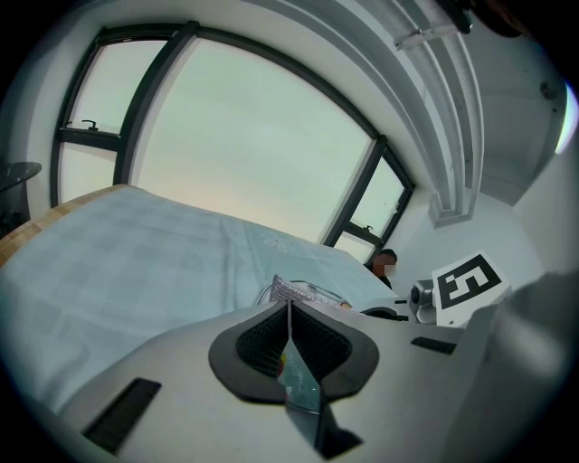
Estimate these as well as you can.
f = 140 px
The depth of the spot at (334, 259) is 685 mm.
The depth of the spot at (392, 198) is 1339 mm.
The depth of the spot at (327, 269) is 541 mm.
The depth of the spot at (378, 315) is 139 mm.
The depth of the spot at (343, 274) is 561 mm.
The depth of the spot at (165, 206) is 394 mm.
